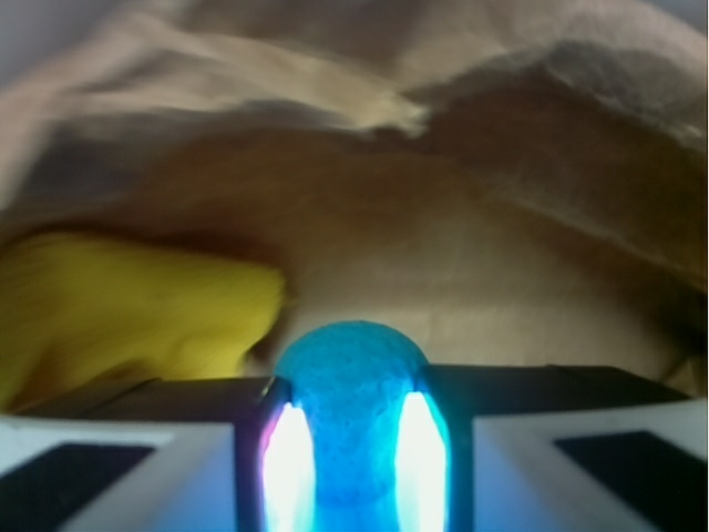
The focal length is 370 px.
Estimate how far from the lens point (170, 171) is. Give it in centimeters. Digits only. 8.2
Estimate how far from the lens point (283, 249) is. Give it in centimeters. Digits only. 11.9
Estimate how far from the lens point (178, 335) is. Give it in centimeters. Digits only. 11.7
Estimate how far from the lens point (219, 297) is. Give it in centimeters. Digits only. 11.3
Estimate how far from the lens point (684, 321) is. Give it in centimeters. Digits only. 10.7
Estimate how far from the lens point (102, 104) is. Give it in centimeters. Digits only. 4.3
